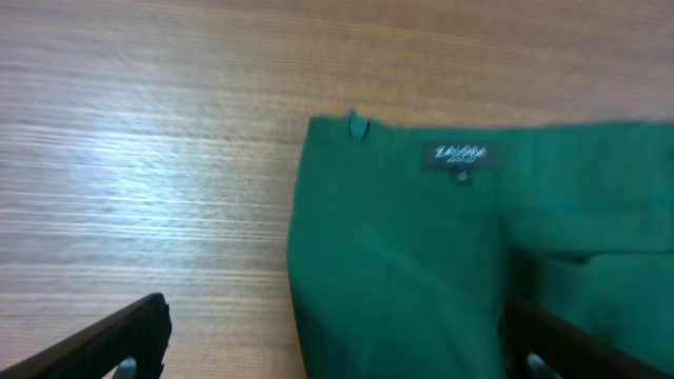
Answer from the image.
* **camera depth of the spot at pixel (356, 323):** 7 inches.
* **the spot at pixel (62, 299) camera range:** 7 inches.
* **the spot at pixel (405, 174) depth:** 7 inches.
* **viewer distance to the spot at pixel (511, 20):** 8 inches.
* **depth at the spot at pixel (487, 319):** 7 inches.
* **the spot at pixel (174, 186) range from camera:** 7 inches.
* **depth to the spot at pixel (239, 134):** 7 inches.
